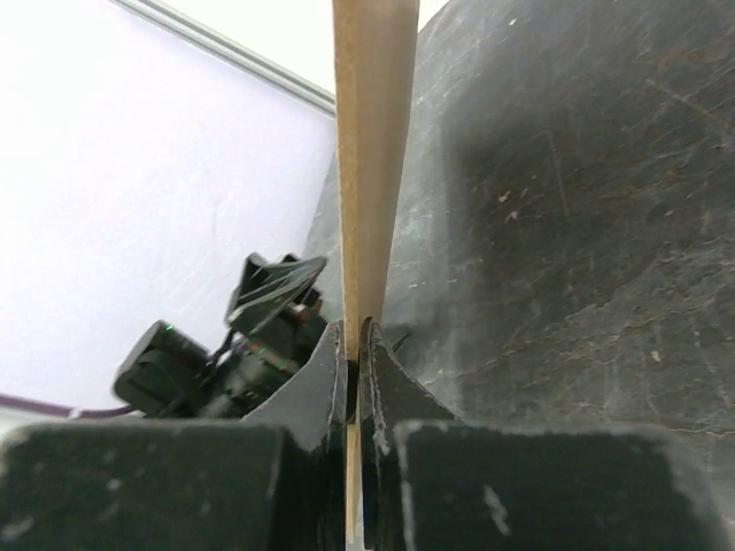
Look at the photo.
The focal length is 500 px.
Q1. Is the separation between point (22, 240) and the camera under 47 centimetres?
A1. No.

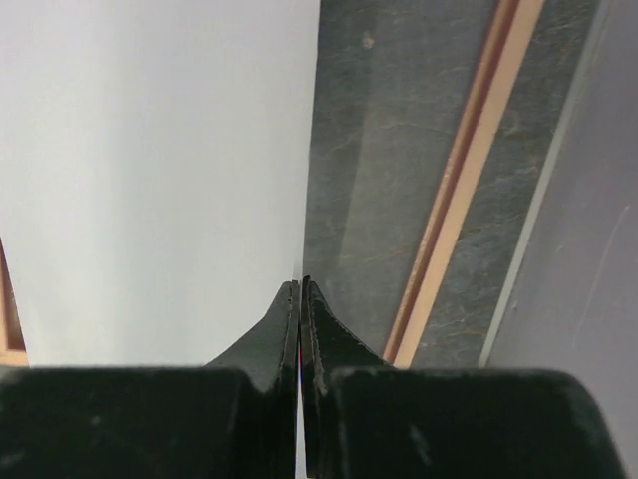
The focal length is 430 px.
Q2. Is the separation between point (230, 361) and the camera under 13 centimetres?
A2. Yes.

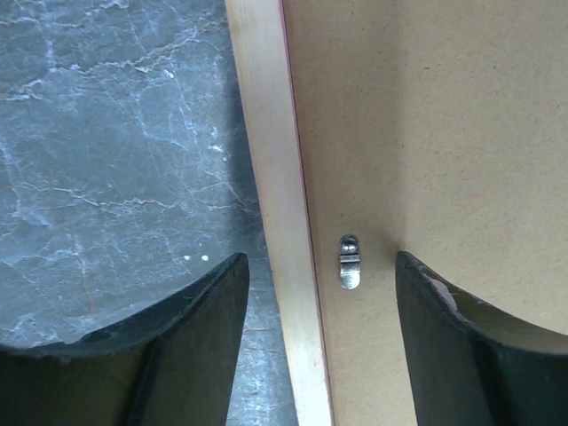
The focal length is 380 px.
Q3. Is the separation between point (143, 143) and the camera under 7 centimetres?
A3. No.

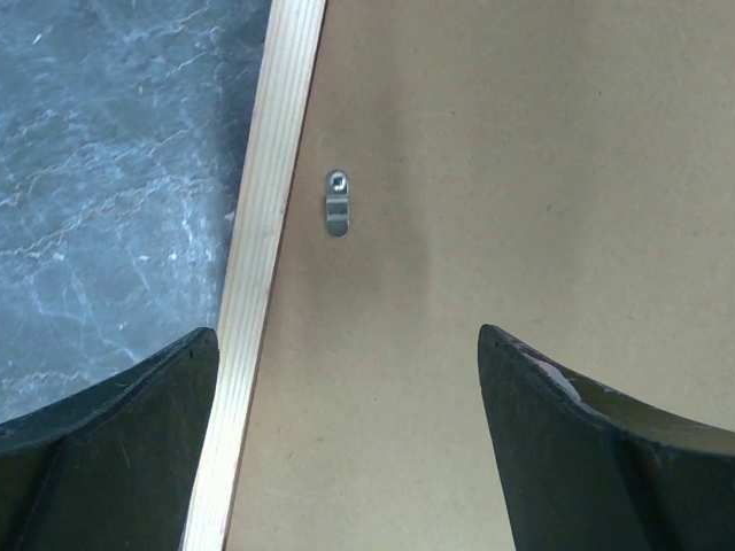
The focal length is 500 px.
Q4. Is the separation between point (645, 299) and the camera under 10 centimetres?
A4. No.

